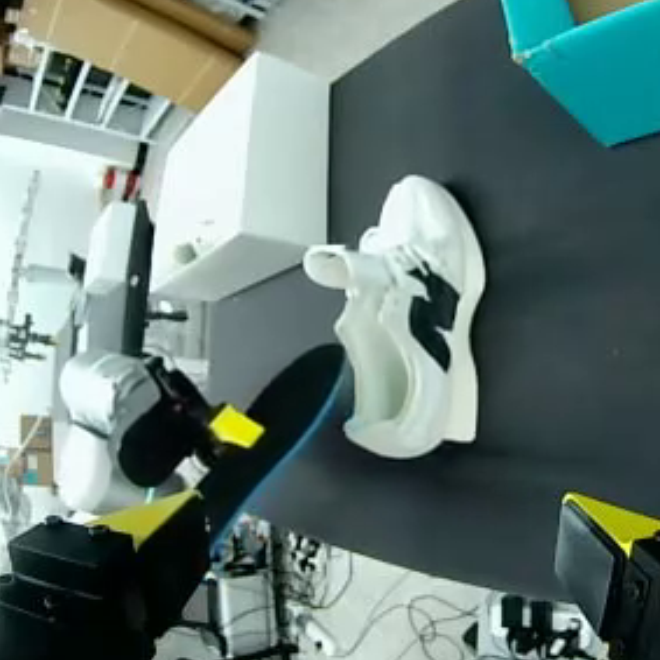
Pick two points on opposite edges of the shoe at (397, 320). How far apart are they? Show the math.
Actual span: about 14.6 cm
Opposite edges: (337, 335), (482, 300)
Apparent span = sqrt((482 - 337)^2 + (335 - 300)^2) = 149 px
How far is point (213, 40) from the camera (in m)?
2.994
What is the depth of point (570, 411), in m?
0.407
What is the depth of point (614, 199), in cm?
39.2
